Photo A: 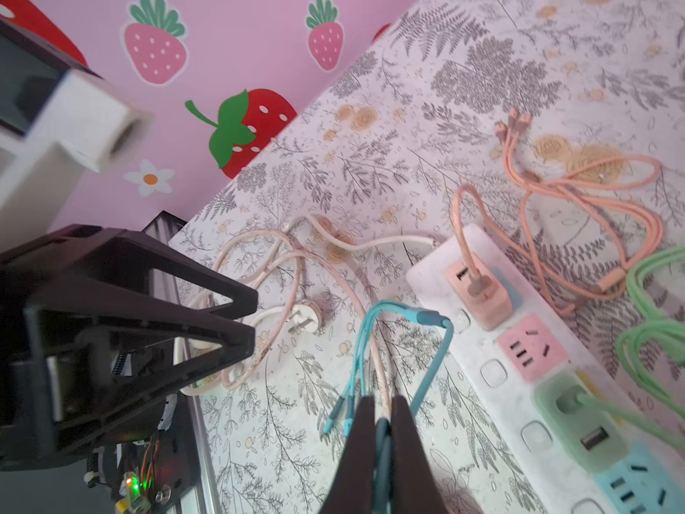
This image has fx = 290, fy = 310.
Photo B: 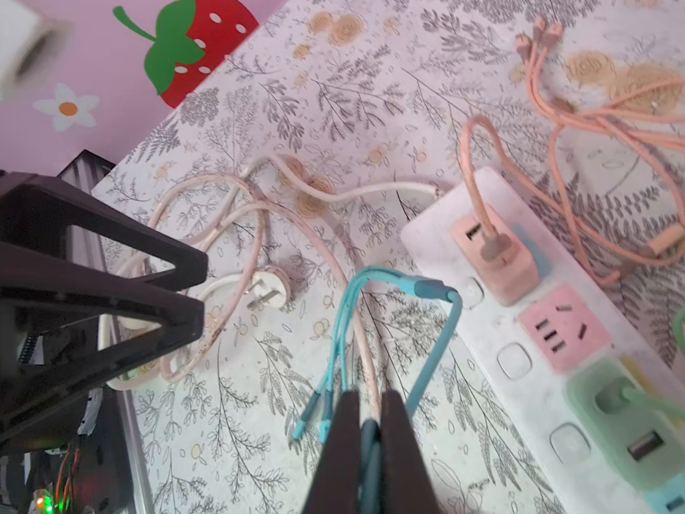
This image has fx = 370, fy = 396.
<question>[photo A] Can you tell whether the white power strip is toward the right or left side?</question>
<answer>right</answer>
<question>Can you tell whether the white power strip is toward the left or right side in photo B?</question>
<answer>right</answer>
